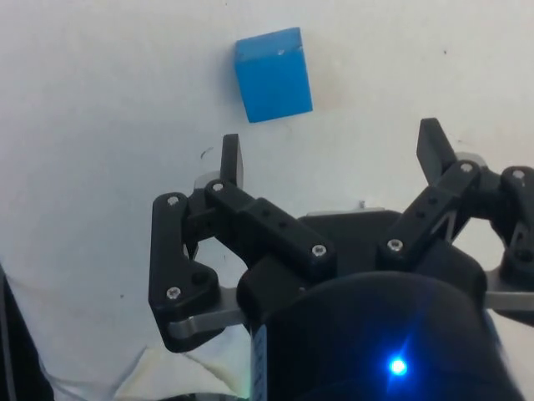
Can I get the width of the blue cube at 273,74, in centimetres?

around 5 cm

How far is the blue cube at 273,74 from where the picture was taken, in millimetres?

around 362 mm

